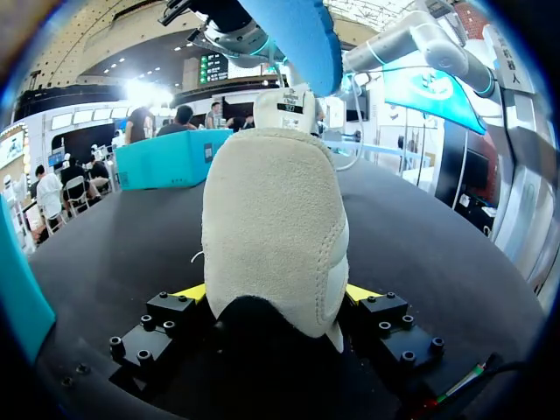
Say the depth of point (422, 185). 147.9 cm
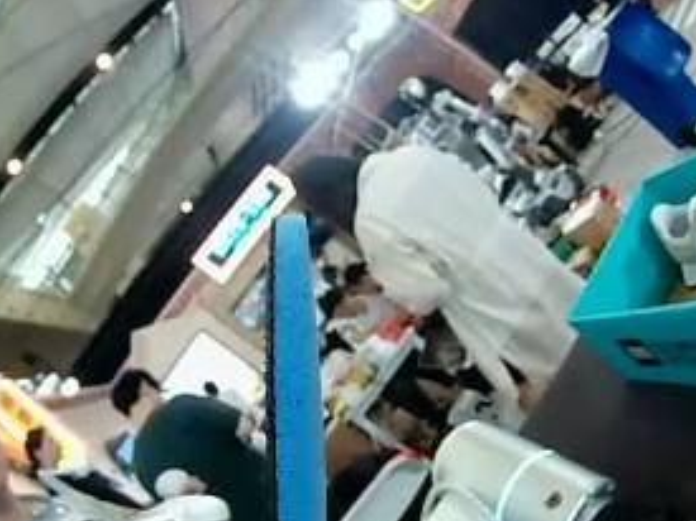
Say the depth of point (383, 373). 260.9 cm
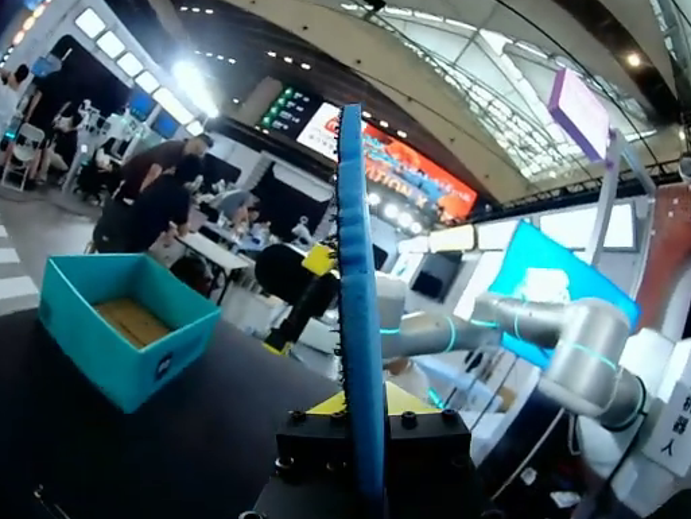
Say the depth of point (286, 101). 622.3 cm
